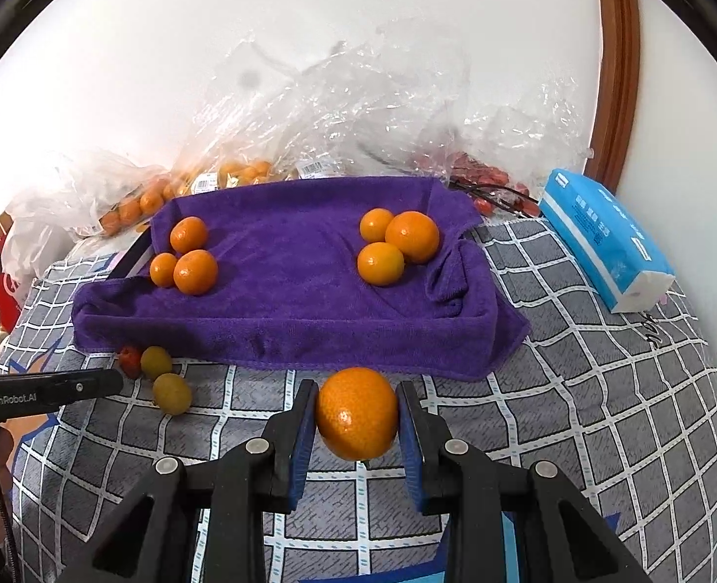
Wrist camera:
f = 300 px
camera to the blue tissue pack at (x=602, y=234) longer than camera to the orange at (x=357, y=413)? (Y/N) Y.
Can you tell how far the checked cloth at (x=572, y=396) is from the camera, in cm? 14.3 cm.
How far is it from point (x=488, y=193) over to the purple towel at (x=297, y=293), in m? 0.242 m.
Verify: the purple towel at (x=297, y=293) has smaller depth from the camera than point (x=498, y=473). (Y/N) N.
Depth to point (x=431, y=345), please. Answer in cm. 16.3 cm.
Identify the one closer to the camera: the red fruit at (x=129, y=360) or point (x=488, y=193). The red fruit at (x=129, y=360).
